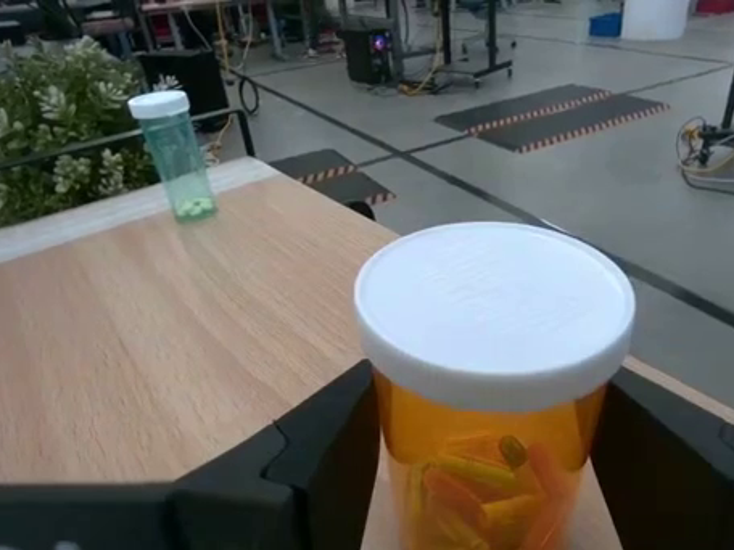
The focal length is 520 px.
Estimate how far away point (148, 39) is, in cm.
335.6
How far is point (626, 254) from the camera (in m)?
2.039
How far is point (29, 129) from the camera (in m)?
0.353
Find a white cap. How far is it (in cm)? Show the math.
Location: (493, 306)
Endpoints: (358, 316), (633, 316)
Apparent size = 633 - 358 = 275 px
Actual size ≈ 4.4 cm
Depth = focal length · actual size / apparent size = 520 · 4.4 / 275 = 8.3 cm
